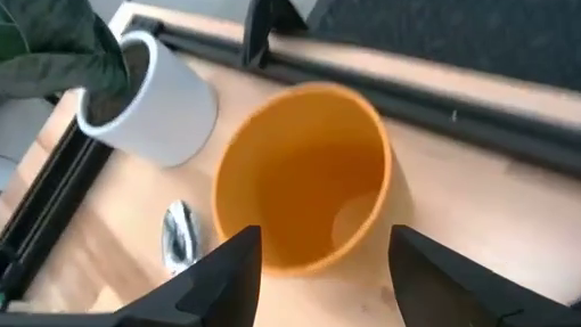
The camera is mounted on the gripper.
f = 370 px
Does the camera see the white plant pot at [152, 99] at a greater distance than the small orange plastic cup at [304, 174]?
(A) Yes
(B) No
(A) Yes
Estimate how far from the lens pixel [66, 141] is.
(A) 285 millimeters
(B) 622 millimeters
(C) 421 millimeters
(C) 421 millimeters
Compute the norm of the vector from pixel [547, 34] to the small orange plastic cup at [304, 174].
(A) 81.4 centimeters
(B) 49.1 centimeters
(B) 49.1 centimeters
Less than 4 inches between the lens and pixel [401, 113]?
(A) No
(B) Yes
(A) No
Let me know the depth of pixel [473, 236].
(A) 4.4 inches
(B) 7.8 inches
(B) 7.8 inches
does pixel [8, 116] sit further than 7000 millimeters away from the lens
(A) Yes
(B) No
(B) No
